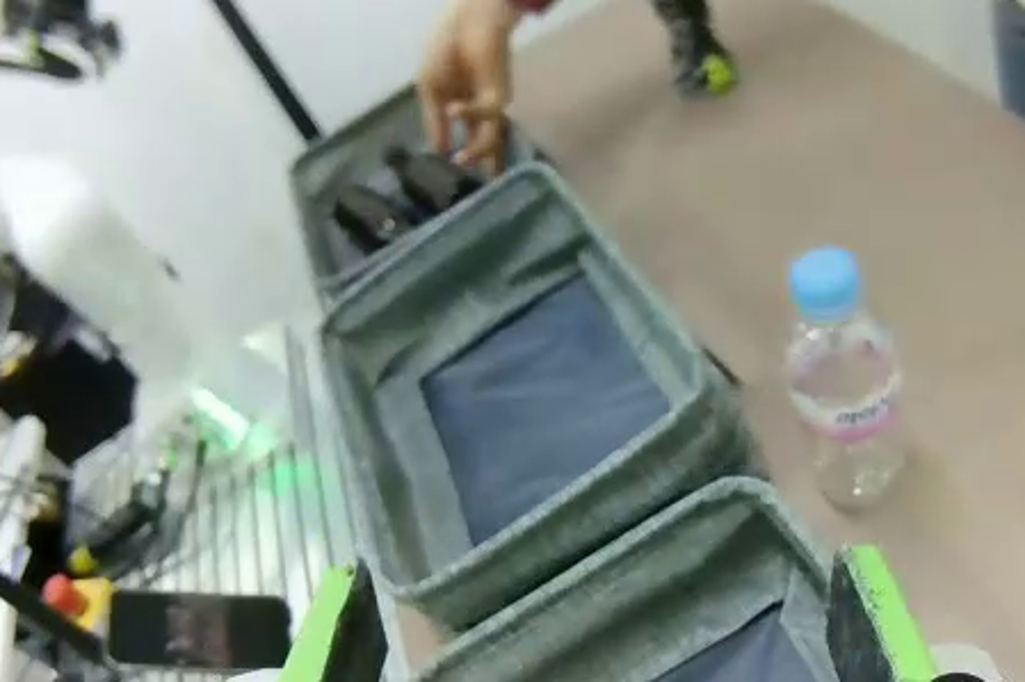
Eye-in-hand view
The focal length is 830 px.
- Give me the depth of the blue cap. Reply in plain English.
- The picture puts the blue cap at a depth of 13.7in.
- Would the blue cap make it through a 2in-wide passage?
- yes
